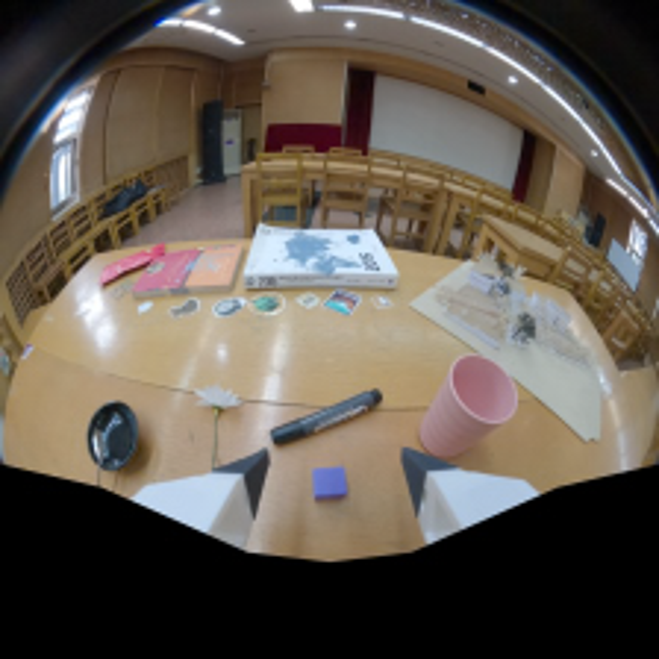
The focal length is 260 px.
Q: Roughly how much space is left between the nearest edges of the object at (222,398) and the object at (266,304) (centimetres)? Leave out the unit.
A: 16.0
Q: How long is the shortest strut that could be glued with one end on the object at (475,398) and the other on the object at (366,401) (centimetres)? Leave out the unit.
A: 5.0
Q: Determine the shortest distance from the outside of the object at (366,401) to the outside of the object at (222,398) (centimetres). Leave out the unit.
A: 5.3
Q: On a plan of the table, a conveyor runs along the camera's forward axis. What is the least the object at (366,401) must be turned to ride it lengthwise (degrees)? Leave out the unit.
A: 61
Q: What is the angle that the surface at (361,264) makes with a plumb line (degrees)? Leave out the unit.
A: 88
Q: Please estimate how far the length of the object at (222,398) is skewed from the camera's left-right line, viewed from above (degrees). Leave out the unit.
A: 2
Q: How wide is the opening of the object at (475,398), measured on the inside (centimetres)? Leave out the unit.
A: 7.6
